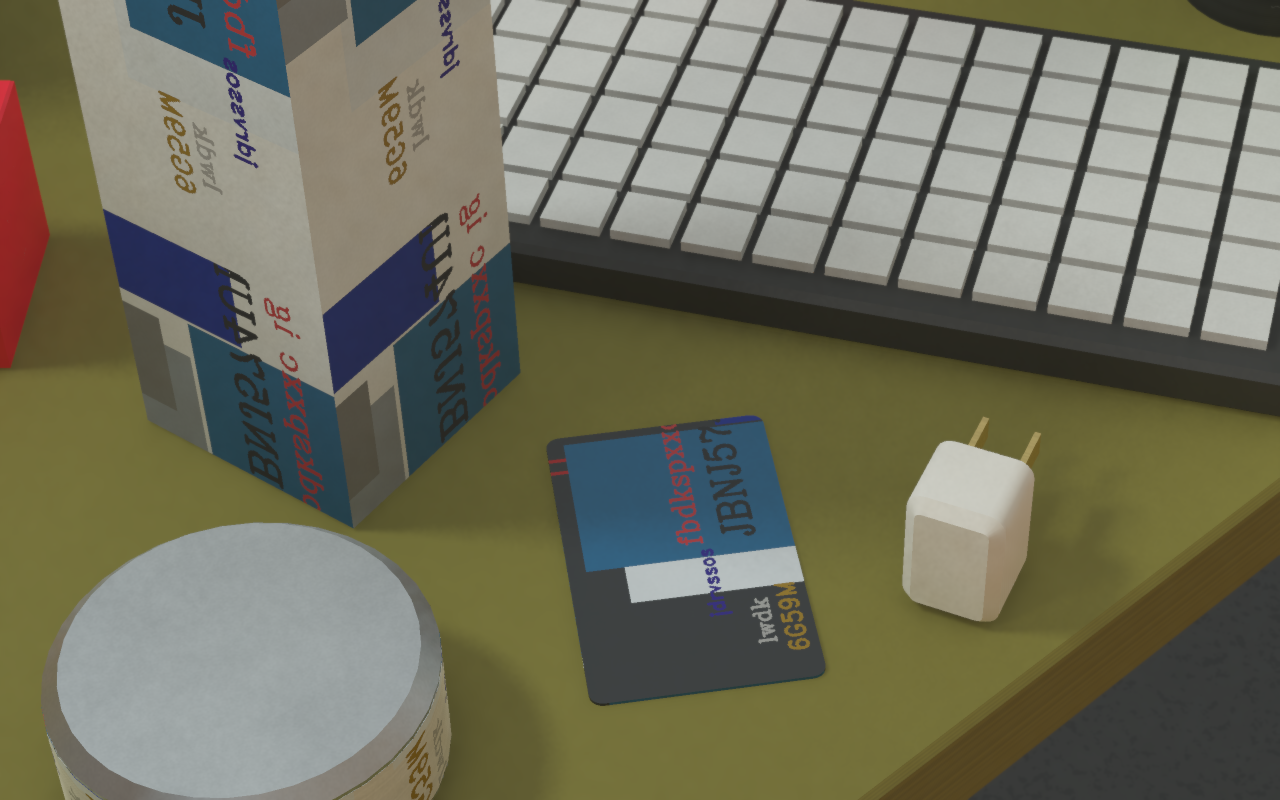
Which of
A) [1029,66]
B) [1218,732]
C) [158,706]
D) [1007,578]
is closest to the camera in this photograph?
[158,706]

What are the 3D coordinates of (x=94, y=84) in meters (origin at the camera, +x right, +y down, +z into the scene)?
(-0.121, -0.070, 0.603)

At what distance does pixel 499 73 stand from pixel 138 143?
167 millimetres

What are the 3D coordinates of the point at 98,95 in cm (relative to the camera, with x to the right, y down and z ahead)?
(-12.0, -6.8, 60.5)

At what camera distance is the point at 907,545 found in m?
0.62

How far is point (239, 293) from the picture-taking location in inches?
24.33

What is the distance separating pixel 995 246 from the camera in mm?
694

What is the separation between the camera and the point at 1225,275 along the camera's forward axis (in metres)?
0.68

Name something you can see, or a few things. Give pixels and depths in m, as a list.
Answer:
- card [681,561]: 0.639 m
- charger [969,527]: 0.601 m

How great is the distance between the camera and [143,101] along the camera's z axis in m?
0.59

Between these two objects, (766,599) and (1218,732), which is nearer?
(766,599)

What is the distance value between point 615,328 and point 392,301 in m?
0.09

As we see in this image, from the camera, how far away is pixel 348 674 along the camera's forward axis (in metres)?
0.57

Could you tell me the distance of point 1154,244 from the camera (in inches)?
27.23

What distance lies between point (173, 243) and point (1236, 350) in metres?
0.26

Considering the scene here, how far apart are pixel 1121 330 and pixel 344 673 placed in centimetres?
22.1

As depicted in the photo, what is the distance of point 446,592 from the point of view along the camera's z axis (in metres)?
0.64

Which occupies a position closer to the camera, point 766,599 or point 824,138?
point 766,599
